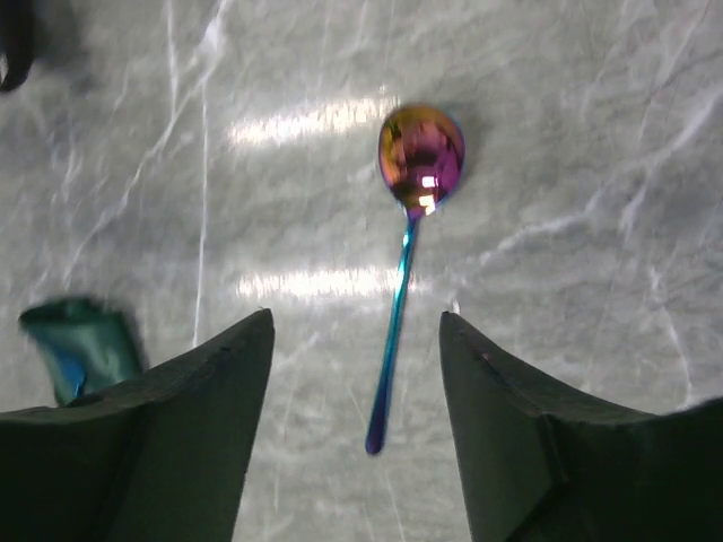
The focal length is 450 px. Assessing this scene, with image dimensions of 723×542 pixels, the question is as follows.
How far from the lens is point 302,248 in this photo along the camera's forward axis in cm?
24.8

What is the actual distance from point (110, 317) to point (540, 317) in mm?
268

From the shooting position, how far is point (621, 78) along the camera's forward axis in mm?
177

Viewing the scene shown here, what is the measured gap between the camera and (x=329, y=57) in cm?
21.0

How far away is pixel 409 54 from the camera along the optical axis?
0.652 feet

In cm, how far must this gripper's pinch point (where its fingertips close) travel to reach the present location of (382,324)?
10.0

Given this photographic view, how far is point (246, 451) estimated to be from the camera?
0.123 m

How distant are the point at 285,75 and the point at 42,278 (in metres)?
0.248

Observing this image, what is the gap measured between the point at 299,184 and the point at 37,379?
0.306 meters

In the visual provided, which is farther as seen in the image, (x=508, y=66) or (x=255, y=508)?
(x=255, y=508)

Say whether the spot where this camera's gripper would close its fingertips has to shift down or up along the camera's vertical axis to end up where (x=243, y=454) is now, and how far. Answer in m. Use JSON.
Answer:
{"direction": "down", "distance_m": 0.032}

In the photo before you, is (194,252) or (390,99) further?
(194,252)

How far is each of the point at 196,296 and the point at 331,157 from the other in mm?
131

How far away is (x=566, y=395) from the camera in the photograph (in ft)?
0.263

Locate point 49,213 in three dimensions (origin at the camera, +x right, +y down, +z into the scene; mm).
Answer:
(-219, -37, 300)

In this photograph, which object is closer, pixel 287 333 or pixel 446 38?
pixel 446 38

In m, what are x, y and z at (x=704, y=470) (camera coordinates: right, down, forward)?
(0.028, 0.017, 0.037)

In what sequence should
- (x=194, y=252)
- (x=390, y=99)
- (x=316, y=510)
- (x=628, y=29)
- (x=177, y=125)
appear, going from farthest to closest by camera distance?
(x=316, y=510) > (x=194, y=252) > (x=177, y=125) > (x=390, y=99) > (x=628, y=29)

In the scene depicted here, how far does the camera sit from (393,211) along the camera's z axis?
225mm

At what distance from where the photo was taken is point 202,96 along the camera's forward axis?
237 millimetres

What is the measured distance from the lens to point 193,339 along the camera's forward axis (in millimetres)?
296

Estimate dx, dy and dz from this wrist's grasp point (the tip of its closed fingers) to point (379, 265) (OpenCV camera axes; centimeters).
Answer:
(1.0, -2.0, 8.8)

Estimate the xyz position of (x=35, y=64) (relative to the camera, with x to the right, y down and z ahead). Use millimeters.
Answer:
(-201, -122, 264)

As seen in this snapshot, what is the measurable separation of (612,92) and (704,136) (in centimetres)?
3.9

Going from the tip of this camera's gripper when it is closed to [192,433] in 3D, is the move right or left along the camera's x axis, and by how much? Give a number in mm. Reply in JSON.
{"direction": "left", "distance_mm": 29}

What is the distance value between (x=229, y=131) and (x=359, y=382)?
0.160 meters

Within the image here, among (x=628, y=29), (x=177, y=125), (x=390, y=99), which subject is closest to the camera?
(x=628, y=29)
